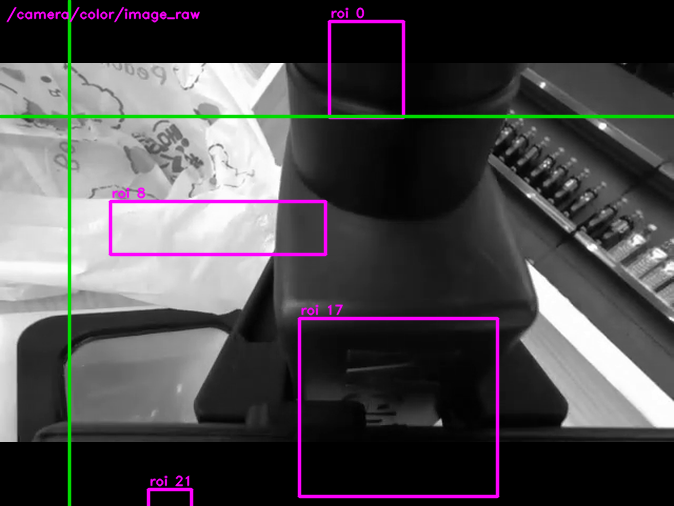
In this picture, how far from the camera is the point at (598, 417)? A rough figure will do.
approx. 27cm
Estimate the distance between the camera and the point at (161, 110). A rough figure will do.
approx. 35cm
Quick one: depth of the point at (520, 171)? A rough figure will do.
approx. 173cm
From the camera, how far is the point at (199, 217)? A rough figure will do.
approx. 14cm
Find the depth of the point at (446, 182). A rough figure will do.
approx. 6cm
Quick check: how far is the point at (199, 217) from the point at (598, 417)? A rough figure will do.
approx. 33cm
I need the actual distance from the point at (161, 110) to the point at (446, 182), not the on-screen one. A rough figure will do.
approx. 37cm
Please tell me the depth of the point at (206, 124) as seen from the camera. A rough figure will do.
approx. 34cm
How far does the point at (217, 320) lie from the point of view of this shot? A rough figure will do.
approx. 16cm
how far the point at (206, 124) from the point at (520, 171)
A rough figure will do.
approx. 177cm
